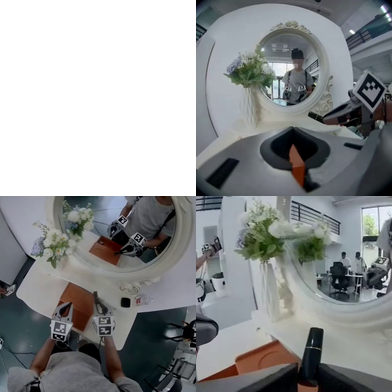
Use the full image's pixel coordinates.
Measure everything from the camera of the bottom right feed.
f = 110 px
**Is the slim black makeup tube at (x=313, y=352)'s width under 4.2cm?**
Yes.

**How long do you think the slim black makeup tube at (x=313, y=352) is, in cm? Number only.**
6.6

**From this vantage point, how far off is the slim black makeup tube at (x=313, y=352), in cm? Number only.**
12.3

